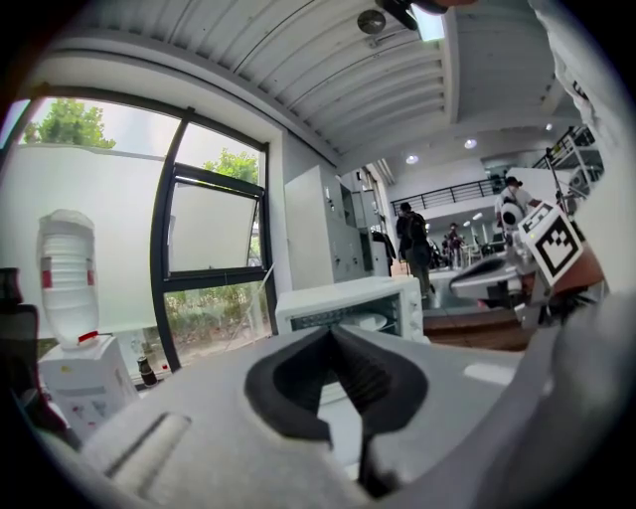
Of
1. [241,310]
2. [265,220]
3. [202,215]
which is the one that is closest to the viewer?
[202,215]

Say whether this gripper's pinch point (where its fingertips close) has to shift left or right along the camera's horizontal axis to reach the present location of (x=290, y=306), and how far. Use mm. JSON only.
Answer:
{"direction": "left", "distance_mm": 86}

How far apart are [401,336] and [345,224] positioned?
1.000 meters

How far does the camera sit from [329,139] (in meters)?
1.870

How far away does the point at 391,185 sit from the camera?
6.666 m

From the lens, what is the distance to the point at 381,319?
42.1cm

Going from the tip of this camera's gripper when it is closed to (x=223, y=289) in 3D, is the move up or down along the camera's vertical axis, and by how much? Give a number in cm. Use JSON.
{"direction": "down", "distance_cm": 24.0}

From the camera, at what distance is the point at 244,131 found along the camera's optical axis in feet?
3.992

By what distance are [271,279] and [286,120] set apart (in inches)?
66.68

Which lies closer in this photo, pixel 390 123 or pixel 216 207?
pixel 216 207

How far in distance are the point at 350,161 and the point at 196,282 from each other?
2458 millimetres

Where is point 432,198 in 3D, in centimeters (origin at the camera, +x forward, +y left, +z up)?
(576.7, -487.8, 251.6)

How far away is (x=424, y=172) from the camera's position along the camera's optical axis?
5686mm

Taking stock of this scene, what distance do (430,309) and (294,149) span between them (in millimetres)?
2591

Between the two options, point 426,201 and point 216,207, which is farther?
point 426,201

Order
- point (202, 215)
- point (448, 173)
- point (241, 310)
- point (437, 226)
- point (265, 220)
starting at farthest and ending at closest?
1. point (437, 226)
2. point (448, 173)
3. point (265, 220)
4. point (241, 310)
5. point (202, 215)

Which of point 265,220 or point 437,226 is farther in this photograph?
point 437,226

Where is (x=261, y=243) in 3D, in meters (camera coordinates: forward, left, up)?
(1.323, 0.591, 0.096)

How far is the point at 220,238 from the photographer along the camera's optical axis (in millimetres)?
1145

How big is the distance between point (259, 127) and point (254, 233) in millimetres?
1125

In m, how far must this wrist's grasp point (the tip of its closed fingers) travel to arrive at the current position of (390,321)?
0.412

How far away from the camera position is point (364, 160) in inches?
79.69

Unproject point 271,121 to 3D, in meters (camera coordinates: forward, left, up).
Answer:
(1.215, 0.562, 1.375)

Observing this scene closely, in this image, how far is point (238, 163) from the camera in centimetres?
125.4

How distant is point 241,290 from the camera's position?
3.911 feet

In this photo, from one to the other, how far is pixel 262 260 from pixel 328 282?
684mm

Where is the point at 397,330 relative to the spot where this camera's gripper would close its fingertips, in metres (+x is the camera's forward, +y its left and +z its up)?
(0.298, -0.215, -0.186)
